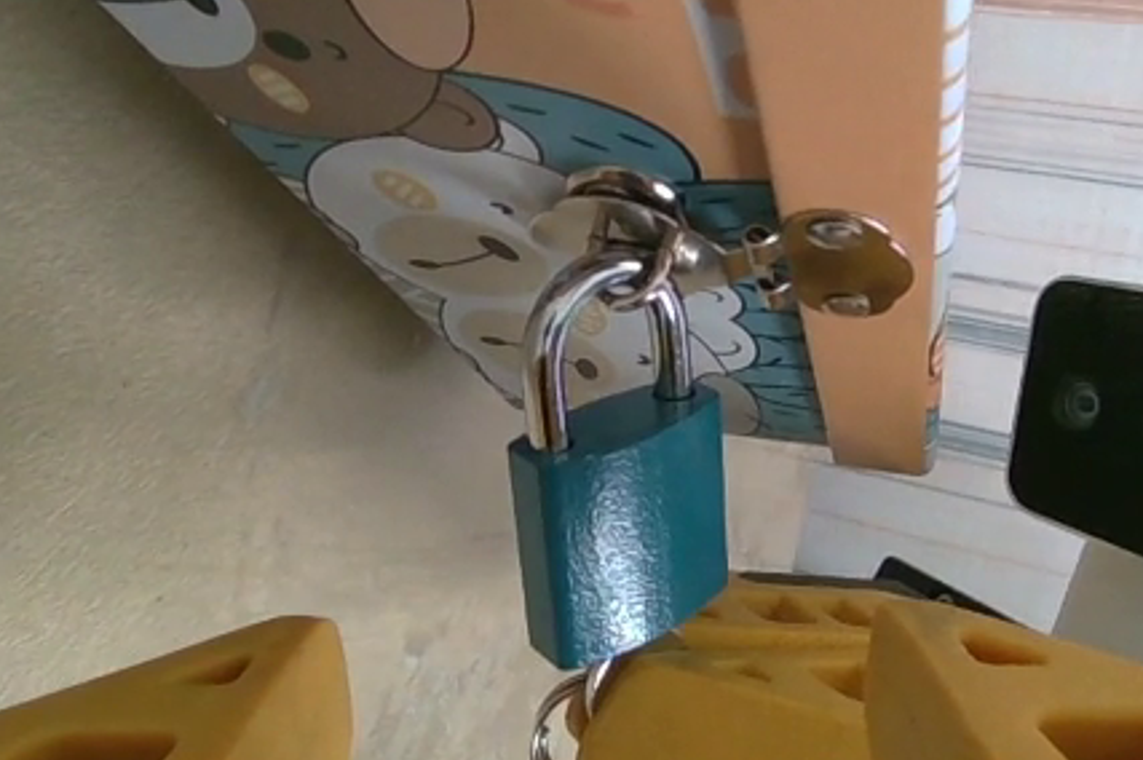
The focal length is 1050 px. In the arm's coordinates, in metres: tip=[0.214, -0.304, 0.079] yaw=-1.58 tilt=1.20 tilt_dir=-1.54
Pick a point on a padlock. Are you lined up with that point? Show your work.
Padlock: pixel (619, 475)
Spot straight below the gripper: (57, 505)
Error right in the image ~ 0.018 m
Error up in the image ~ 0.007 m
Image right, in the arm's axes = (cos(yaw), sin(yaw)) = (cos(-1.58), sin(-1.58)) = (-0.009, -1.000)
Image up, in the arm's axes = (-sin(yaw), cos(yaw)) = (1.000, -0.009)
Move = error right * image right + error up * image up = 0.018 * (-0.009, -1.000) + 0.007 * (1.000, -0.009) = (0.007, -0.018) m
Goal = tip + move = (0.214, -0.304) + (0.007, -0.018) = (0.221, -0.322) m
Length of the move = sqrt(0.007**2 + (-0.018)**2) = 0.019 m
Lined up (within 0.02 m)? 0.019 < 0.02, so yes
